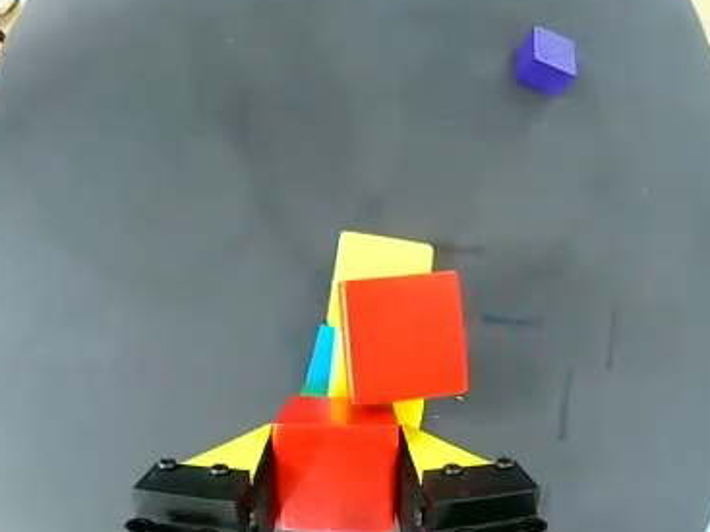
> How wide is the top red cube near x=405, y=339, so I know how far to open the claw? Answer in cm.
2.9 centimeters.
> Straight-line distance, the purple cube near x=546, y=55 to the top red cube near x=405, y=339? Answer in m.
0.211 meters.
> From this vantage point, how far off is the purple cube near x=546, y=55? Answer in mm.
199 millimeters.
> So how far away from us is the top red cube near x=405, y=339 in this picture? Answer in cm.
9.6 centimeters.
